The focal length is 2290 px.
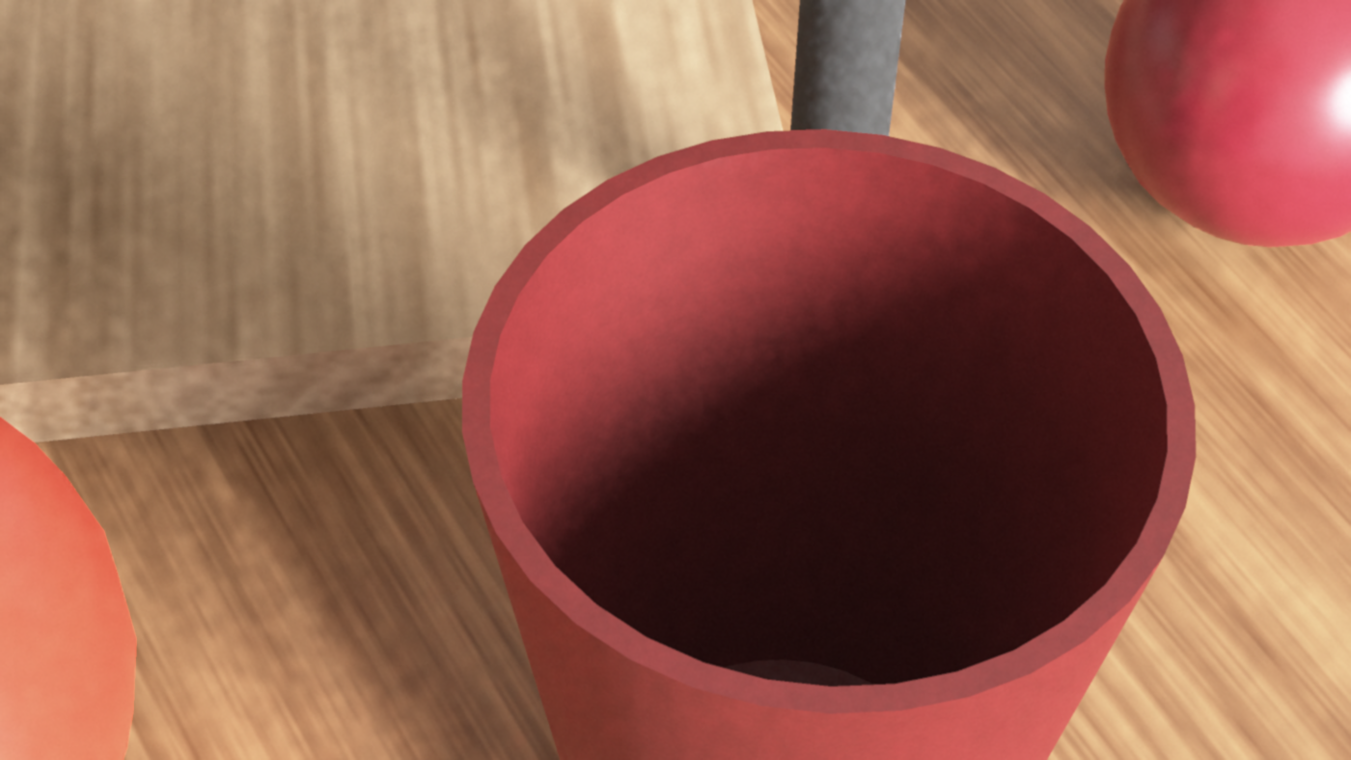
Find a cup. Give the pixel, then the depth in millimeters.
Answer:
(822, 454), 305 millimeters

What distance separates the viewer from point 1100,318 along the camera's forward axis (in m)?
0.260

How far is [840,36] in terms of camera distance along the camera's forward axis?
1.015ft

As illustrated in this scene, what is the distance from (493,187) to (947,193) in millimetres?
127

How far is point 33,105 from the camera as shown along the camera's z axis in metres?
0.389

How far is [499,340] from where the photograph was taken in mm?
250

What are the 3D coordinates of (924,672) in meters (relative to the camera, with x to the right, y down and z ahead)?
(0.035, 0.041, 0.323)

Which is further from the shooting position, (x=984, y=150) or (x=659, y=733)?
(x=984, y=150)

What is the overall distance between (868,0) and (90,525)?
0.123m

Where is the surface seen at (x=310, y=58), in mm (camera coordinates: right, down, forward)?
(-63, -56, 397)

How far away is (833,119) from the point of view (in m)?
0.322

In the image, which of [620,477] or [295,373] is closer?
[620,477]

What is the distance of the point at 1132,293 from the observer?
25.5 cm

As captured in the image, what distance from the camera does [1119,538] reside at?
0.839 feet

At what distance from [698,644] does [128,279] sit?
112mm

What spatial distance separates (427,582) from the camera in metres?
0.349
